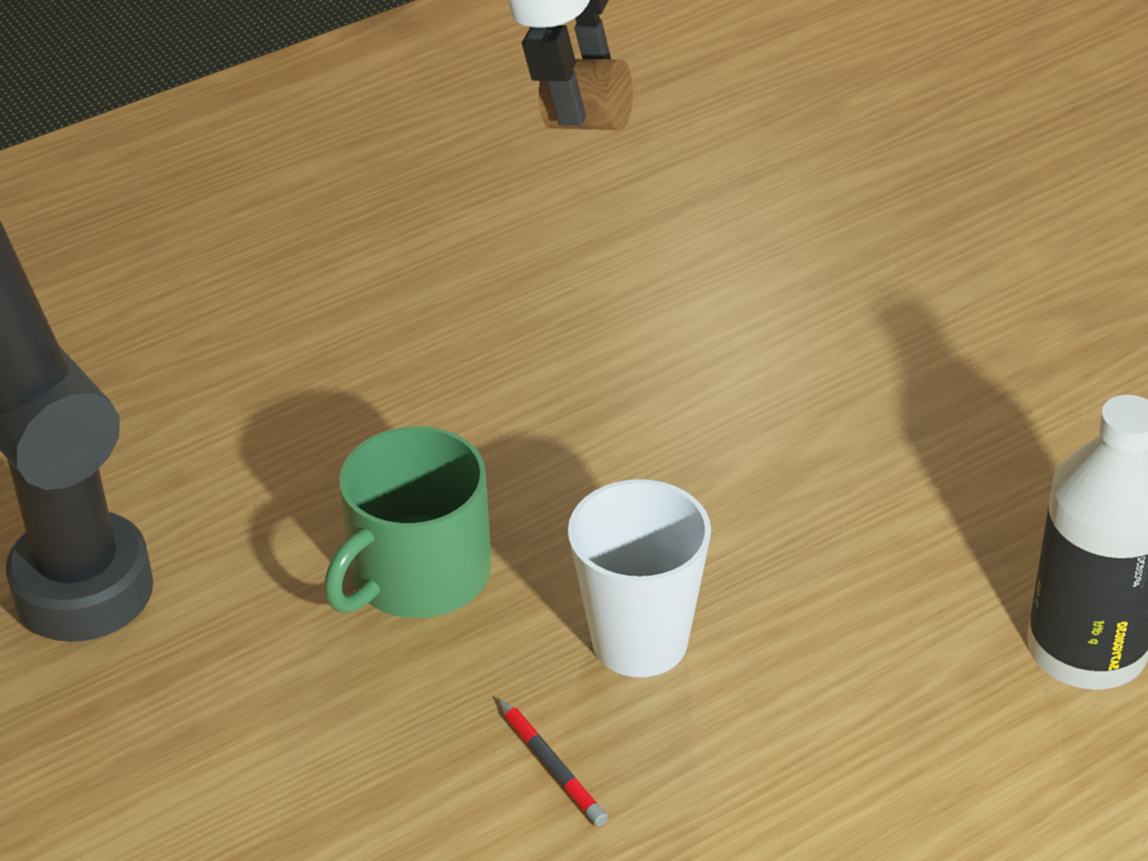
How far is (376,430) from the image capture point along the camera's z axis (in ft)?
4.811

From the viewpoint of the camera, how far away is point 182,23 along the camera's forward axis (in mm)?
3544

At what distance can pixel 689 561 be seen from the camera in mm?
1249

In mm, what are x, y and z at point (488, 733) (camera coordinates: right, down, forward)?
(-47, 168, 1282)

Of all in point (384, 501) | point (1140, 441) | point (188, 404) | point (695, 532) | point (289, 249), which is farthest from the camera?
point (289, 249)

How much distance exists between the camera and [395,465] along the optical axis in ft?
4.498

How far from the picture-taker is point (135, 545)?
4.416 ft

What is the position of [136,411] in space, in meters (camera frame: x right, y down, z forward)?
(-0.281, -0.012, 1.484)

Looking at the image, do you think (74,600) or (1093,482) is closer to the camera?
(1093,482)

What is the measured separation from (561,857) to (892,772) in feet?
0.615

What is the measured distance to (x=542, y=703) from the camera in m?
1.297

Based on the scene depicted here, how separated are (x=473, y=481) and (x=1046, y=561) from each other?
1.095ft

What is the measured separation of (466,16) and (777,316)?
432mm

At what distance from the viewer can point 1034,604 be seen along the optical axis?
1.297 meters

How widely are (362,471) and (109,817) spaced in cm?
24.9

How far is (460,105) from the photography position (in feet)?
5.667

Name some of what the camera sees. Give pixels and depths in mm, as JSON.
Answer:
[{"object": "bottle", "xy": [1096, 557], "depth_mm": 1227}, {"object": "mug", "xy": [418, 552], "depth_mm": 1310}]
